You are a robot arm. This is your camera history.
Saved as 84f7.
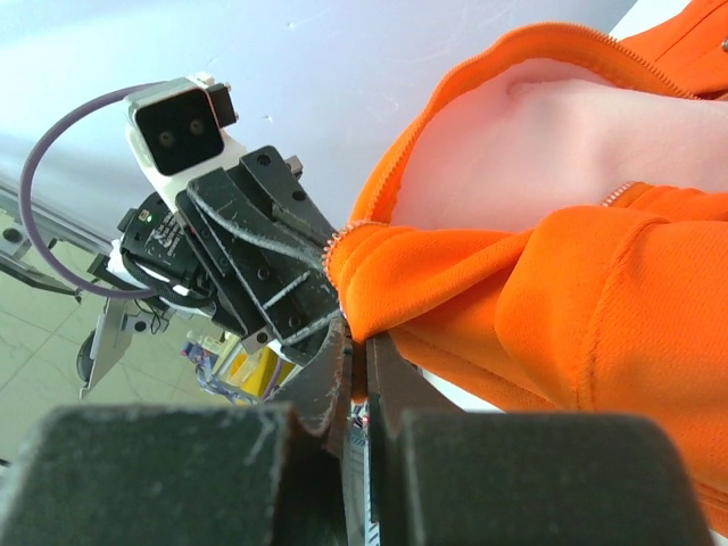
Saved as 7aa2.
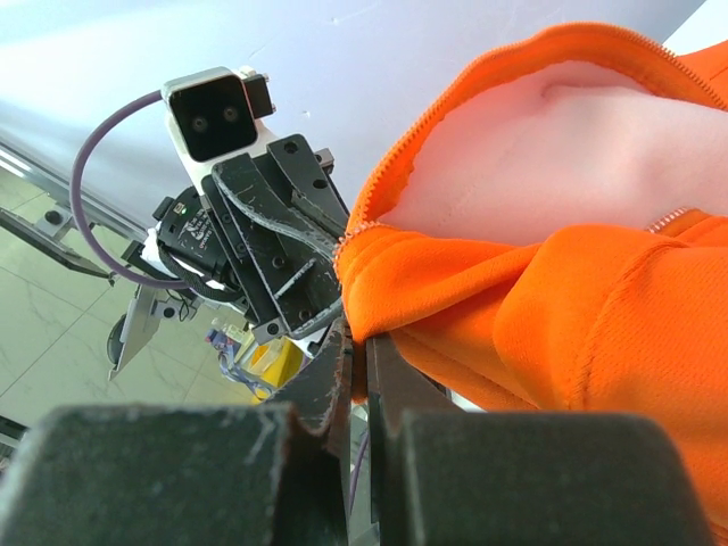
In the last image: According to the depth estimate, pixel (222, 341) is 2419 millimetres from the camera.
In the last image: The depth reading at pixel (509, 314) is 125 millimetres.
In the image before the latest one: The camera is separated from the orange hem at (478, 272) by 132 millimetres.
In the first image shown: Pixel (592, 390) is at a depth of 115 millimetres.
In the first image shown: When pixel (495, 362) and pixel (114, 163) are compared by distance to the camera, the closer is pixel (495, 362).
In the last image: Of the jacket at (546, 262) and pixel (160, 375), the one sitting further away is pixel (160, 375).
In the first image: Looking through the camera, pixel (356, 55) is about 643 millimetres away.
